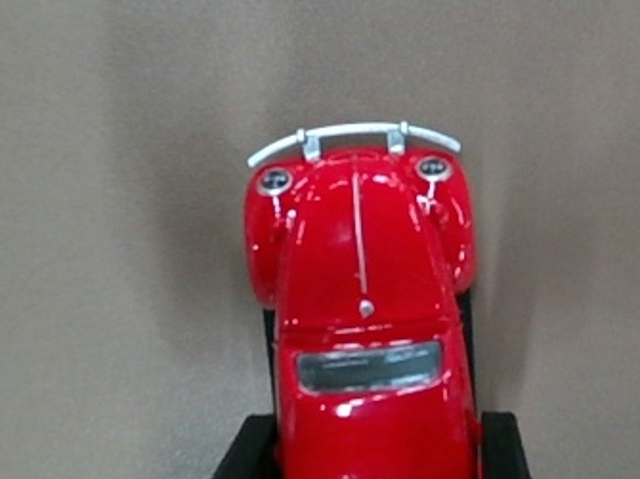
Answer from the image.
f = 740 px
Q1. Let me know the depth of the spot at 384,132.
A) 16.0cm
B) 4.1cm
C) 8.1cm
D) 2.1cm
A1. A

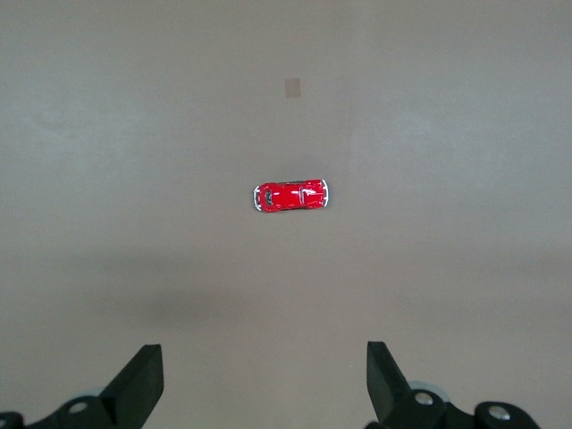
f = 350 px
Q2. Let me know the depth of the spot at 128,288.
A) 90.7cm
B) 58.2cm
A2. B

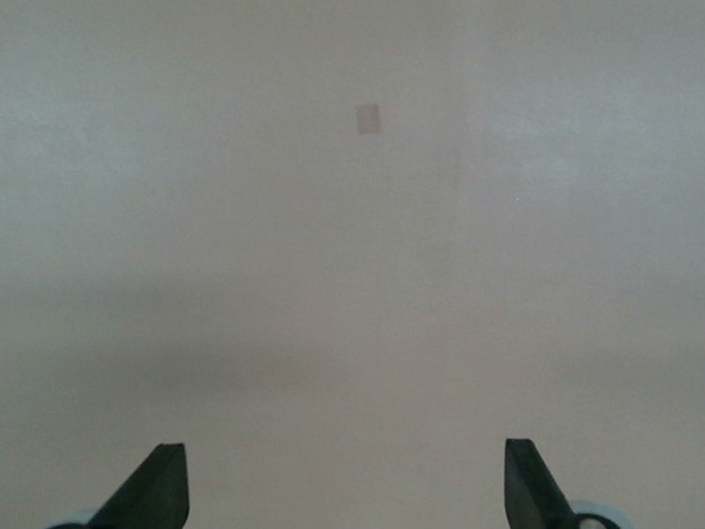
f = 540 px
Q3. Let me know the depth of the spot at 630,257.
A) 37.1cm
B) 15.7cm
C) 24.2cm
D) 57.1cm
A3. D

